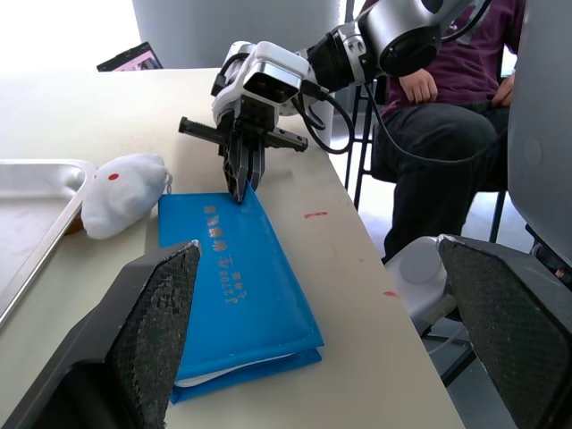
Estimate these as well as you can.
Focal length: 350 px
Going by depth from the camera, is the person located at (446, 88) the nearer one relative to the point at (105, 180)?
no
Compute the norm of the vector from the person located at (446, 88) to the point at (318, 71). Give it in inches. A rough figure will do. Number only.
31
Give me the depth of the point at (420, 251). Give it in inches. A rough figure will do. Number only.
18
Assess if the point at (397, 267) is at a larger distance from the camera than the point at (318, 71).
yes
